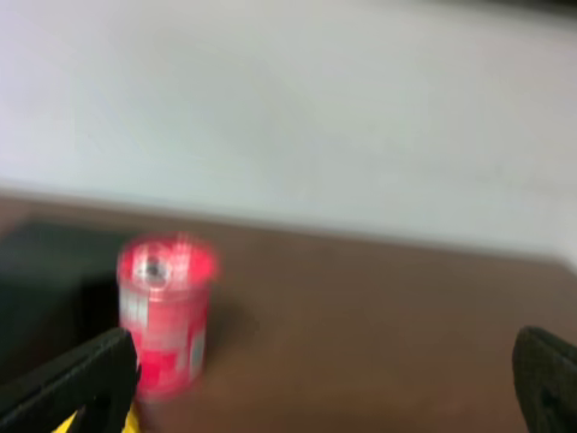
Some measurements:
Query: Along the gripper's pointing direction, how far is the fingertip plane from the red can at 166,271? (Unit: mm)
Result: About 182 millimeters along the axis.
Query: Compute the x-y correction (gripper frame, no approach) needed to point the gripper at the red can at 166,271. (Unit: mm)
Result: Go 118 millimeters to the left and 93 millimeters down.
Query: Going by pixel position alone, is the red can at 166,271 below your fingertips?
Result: No.
